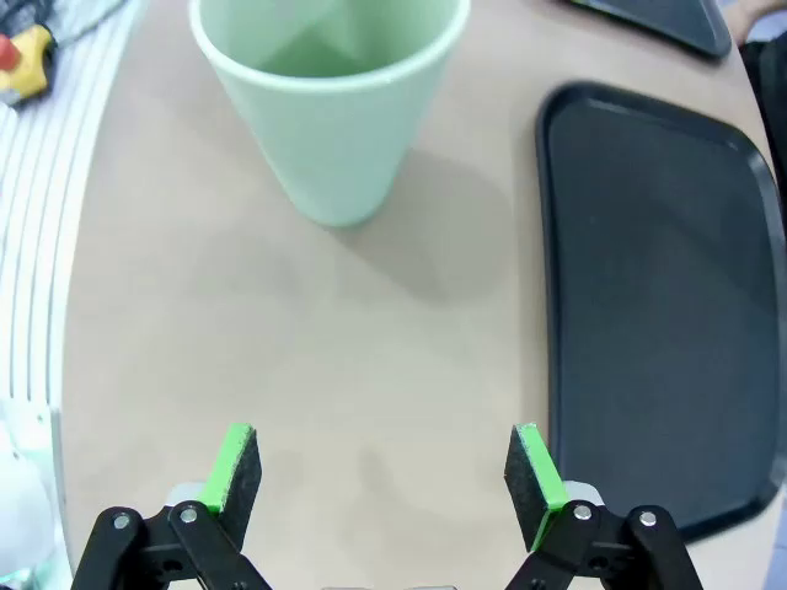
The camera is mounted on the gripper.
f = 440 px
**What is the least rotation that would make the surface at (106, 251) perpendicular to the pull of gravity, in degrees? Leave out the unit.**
0

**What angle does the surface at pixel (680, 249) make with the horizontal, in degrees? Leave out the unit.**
0

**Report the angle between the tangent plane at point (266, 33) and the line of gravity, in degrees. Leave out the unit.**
0

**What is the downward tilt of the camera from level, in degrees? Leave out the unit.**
81

